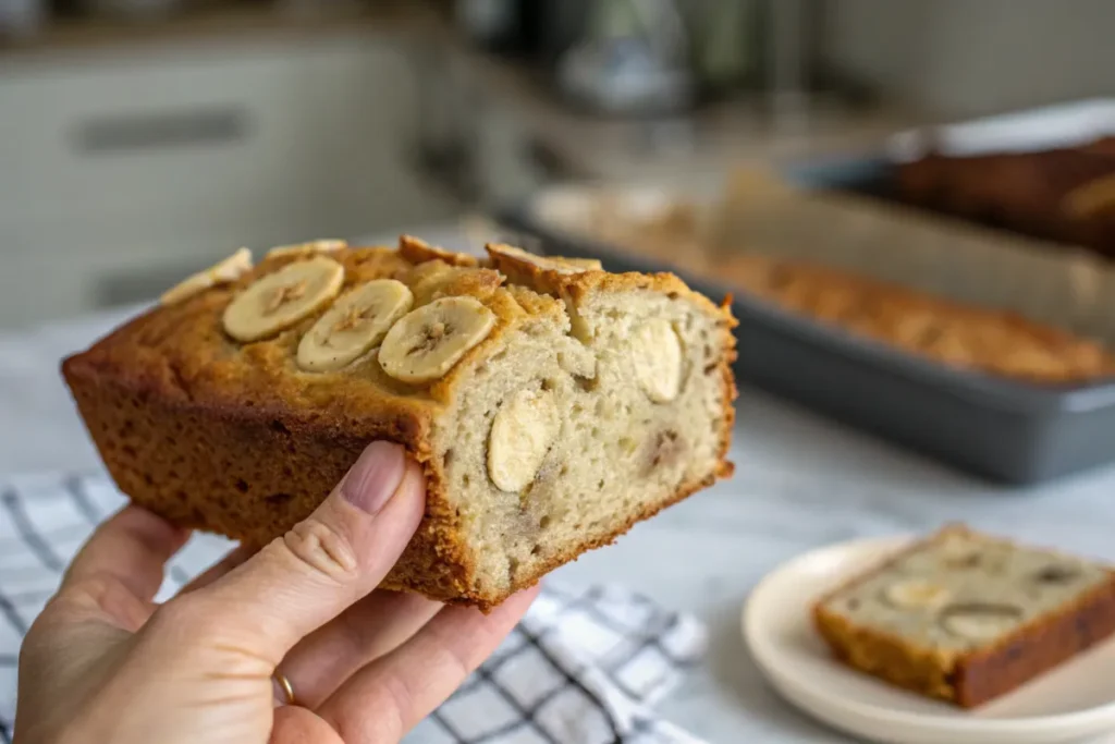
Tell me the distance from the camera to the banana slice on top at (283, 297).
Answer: Approx. 47.5 cm
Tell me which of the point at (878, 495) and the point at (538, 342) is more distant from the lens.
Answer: The point at (878, 495)
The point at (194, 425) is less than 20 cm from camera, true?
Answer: No
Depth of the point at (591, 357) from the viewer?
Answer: Approx. 45.5 cm
